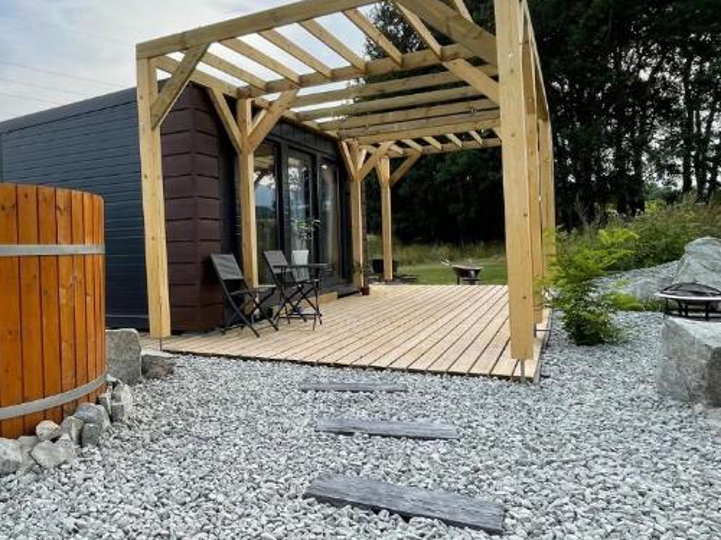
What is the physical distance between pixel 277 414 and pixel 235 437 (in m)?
0.45

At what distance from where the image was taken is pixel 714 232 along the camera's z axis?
9813mm

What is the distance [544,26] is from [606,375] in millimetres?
14539

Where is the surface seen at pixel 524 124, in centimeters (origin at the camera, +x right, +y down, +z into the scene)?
(100, -98, 443)

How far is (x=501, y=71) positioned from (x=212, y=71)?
286 cm

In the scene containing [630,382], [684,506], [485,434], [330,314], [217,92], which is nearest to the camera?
[684,506]

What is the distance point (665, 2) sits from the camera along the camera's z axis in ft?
54.6

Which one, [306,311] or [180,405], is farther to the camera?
[306,311]

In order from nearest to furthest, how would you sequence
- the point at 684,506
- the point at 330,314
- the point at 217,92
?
the point at 684,506, the point at 217,92, the point at 330,314

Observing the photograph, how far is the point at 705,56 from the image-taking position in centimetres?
1703

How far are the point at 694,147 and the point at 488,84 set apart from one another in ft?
46.3

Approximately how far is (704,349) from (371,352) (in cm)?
211

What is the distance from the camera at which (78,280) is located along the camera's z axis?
2799 mm

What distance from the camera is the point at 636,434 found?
327cm

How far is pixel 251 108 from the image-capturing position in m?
6.71

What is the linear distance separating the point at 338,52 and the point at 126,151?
2425 millimetres

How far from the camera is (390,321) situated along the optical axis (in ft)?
22.4

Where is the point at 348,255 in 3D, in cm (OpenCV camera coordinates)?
(-32, -24, 1013)

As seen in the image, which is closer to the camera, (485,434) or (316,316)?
(485,434)

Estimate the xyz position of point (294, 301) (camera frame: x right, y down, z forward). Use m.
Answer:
(-0.79, 0.35, 6.78)

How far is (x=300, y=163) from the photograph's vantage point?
833 centimetres

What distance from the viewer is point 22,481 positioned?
7.17 feet

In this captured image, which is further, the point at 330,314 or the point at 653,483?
the point at 330,314
